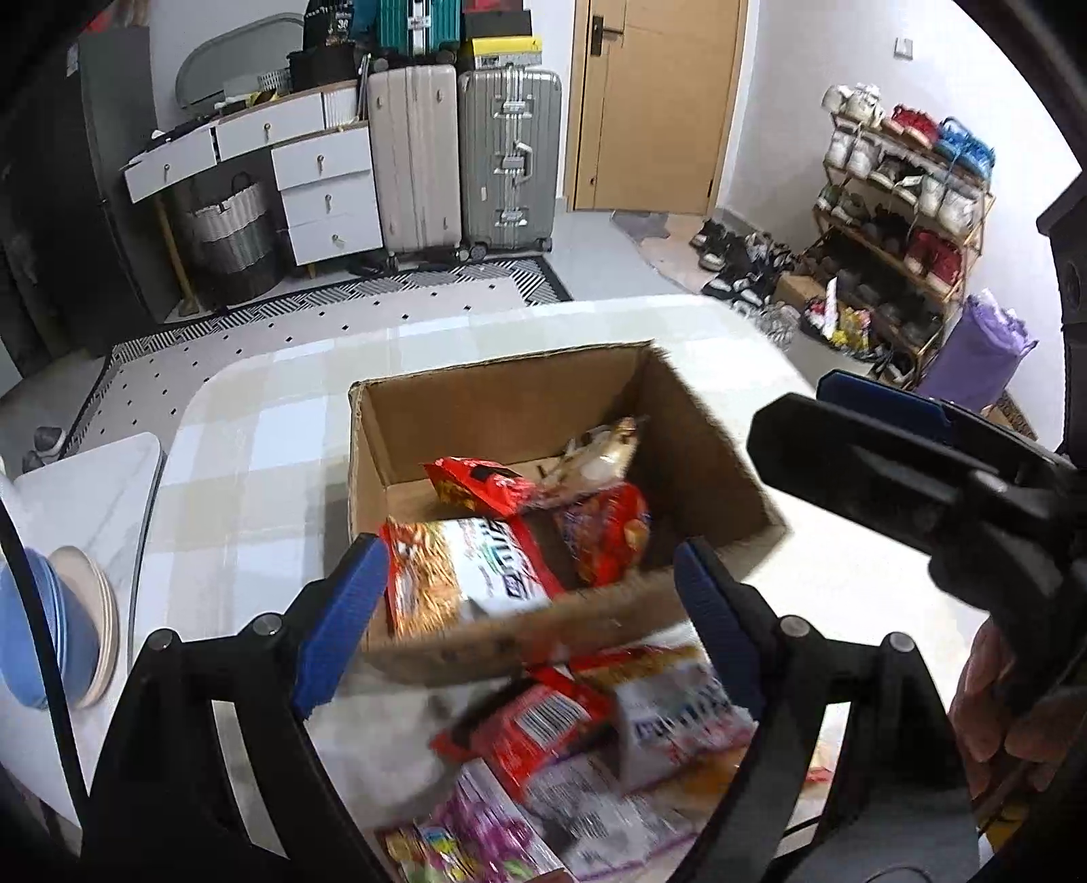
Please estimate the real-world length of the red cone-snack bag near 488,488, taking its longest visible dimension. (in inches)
It comes to about 2.6 in.
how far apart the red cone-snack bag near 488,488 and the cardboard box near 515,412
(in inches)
2.4 in or so.
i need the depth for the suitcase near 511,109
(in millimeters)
Depth: 1104 mm.
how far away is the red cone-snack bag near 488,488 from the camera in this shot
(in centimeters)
That's 23.7 cm.
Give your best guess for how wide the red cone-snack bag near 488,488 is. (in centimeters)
Something like 3.1 cm.
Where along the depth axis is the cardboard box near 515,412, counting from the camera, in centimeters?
Roughly 27.8 cm from the viewpoint.
